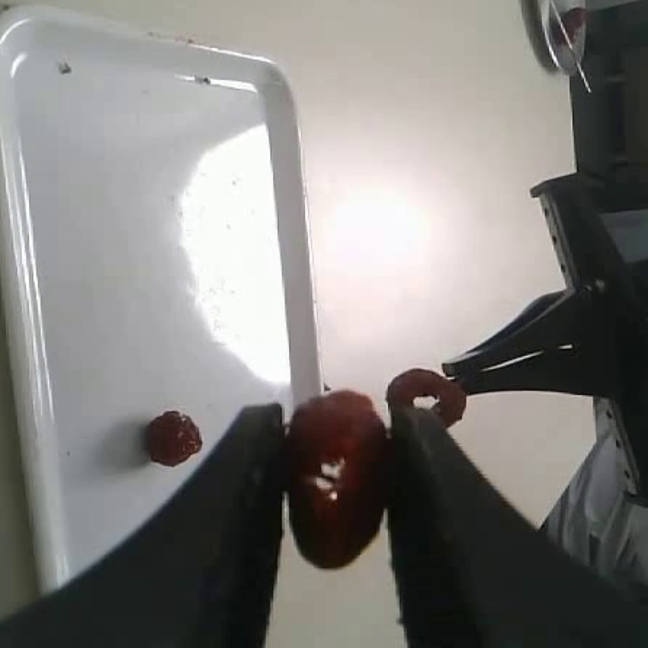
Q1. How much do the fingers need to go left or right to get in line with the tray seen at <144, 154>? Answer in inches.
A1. 3.6 inches left

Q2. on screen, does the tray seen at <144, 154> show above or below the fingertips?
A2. Above

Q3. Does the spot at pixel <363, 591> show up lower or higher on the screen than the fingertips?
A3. Lower

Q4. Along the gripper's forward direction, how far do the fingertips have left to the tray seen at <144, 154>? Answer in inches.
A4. About 9.1 inches

